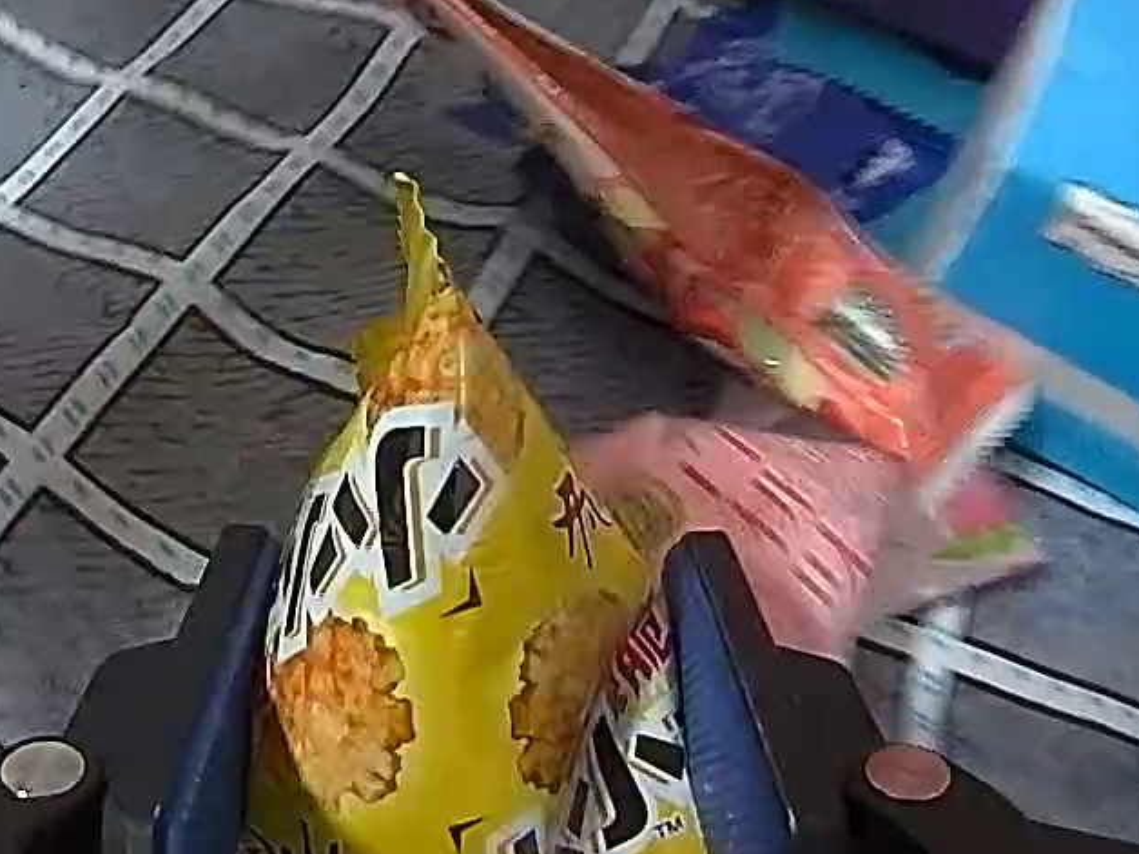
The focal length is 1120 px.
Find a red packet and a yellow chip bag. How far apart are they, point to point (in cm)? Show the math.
Red packet: at (740, 247), depth: about 15.5 cm
Yellow chip bag: at (468, 820), depth: about 8.8 cm
Gap in the image plane: about 6.3 cm
Depth gap = 15.5 - 8.8 = 6.7 cm
Distance = sqrt(gap in the image plane^2 + depth gap^2) = sqrt(6.3^2 + 6.7^2) = 9.2 cm
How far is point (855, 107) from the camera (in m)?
0.19
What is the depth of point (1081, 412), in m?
0.16
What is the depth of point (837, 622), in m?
0.13
